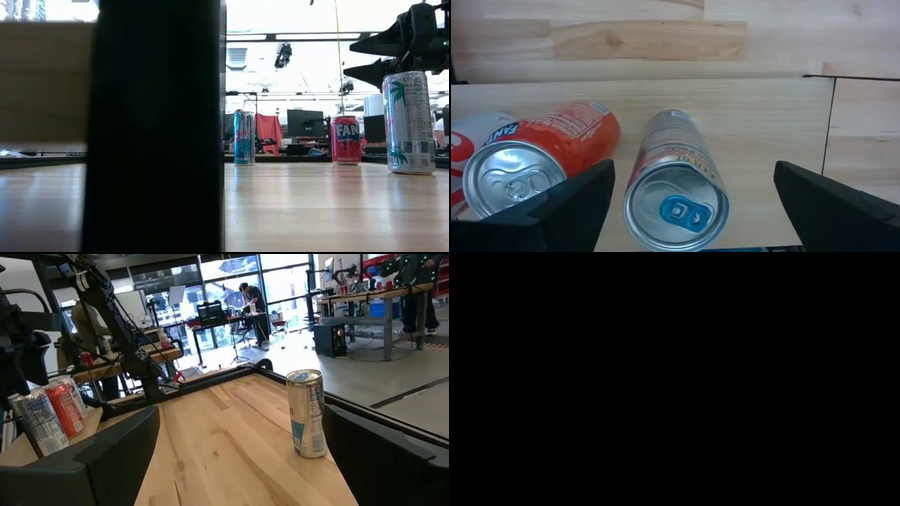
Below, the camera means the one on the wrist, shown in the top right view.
* **side shift to align with the white-and-red can at (453, 151):** 0.152 m left
* **the orange can at (532, 167) sideways distance from gripper:** 0.082 m left
* **the orange can at (532, 167) depth:** 0.120 m
* **remaining stroke from the jaw tips to the white-and-red can at (453, 151):** 0.041 m
